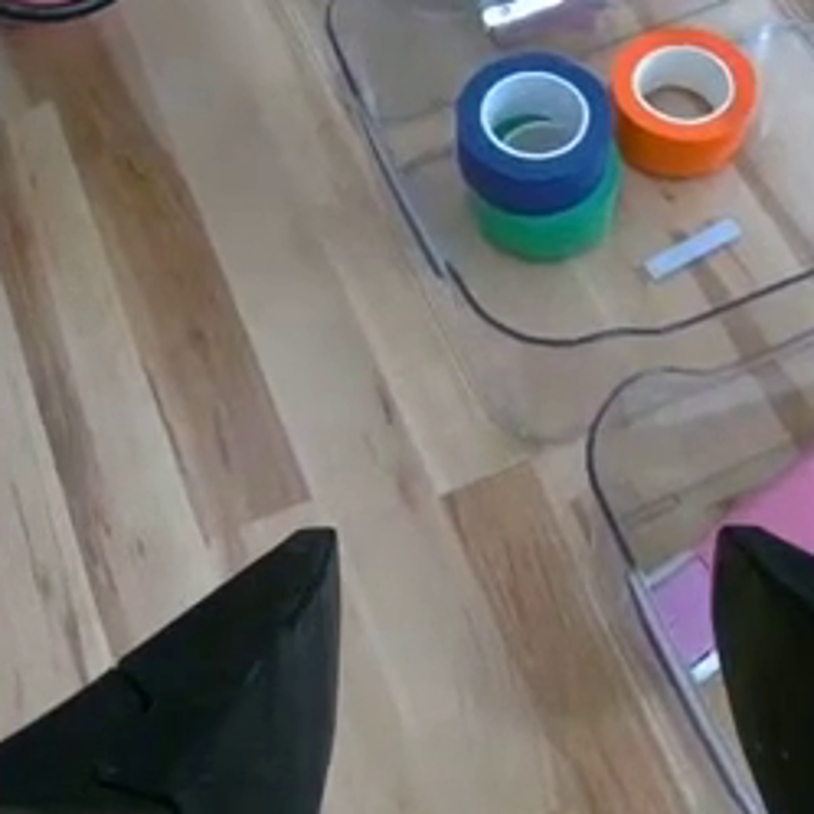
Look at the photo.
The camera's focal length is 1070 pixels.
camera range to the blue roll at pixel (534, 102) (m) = 0.430
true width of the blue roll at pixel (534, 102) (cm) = 6.1
